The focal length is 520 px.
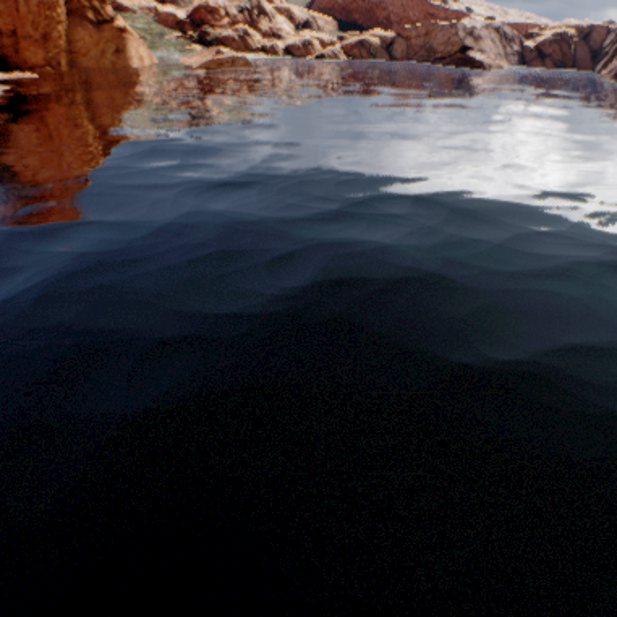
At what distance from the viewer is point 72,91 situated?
52.9 metres

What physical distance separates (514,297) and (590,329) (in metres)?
2.91

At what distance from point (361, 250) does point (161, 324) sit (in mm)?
8709

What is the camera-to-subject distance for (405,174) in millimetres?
31444

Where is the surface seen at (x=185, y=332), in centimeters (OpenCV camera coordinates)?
(-351, 71, 1604)

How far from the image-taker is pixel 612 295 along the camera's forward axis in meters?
17.9

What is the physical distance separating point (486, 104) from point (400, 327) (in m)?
51.9

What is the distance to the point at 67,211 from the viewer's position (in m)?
24.9

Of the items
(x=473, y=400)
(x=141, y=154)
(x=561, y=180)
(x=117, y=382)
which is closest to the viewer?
(x=473, y=400)

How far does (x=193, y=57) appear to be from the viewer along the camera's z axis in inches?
3263

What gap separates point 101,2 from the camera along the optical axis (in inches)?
2611

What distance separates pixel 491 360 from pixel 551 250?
9779 millimetres

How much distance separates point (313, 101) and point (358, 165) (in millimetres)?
24968

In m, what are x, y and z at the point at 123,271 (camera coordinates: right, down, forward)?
(-6.38, -1.33, 19.64)

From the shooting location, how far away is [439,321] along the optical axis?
16.5m

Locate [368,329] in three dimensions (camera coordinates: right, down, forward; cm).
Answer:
(193, 65, 1613)

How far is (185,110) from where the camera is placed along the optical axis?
153 ft

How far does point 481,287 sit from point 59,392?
1362 cm

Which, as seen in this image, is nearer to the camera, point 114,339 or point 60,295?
point 114,339

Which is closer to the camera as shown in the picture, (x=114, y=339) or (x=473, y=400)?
(x=473, y=400)

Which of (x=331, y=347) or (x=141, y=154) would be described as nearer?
(x=331, y=347)

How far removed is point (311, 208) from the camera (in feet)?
84.8

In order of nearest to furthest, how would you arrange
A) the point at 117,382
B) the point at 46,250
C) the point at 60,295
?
the point at 117,382
the point at 60,295
the point at 46,250
